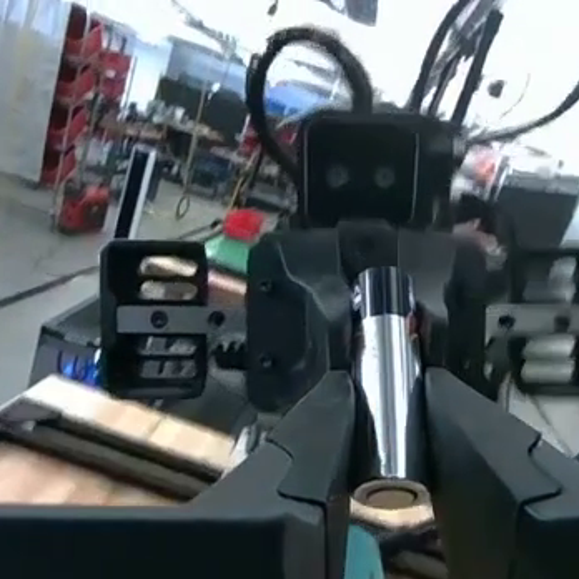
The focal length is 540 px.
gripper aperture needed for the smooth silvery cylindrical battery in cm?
1.2 centimeters
